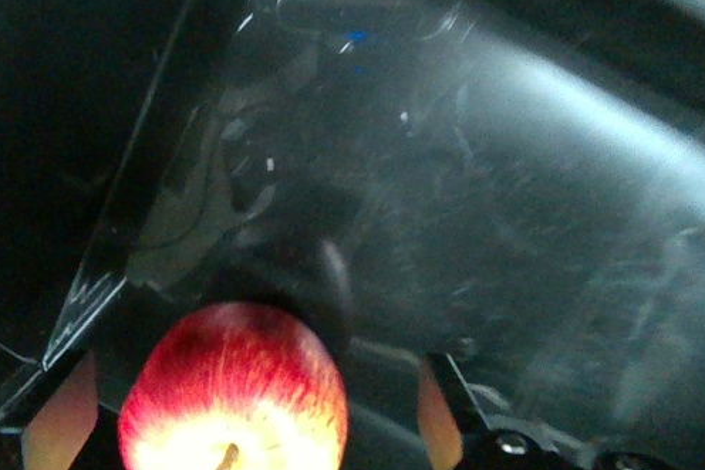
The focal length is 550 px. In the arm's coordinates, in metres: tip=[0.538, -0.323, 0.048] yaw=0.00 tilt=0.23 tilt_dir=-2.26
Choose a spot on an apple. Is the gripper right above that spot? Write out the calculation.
Apple: at (235, 409)
Spot straight below the gripper: (257, 381)
Error right in the picture ~ -0.004 m
Error up in the picture ~ -0.004 m
Picture right, in the arm's axes = (cos(yaw), sin(yaw)) = (cos(0.00), sin(0.00)) = (1.000, 0.000)
Picture up, in the arm's axes = (-sin(yaw), cos(yaw)) = (0.000, 1.000)
Move = error right * picture right + error up * picture up = -0.004 * (1.000, 0.000) + (-0.004) * (0.000, 1.000) = (-0.004, -0.004) m
Goal = tip + move = (0.538, -0.323) + (-0.004, -0.004) = (0.534, -0.327) m
Length of the move = sqrt((-0.004)**2 + (-0.004)**2) = 0.006 m
Lined up (within 0.02 m)? 0.006 < 0.02, so yes
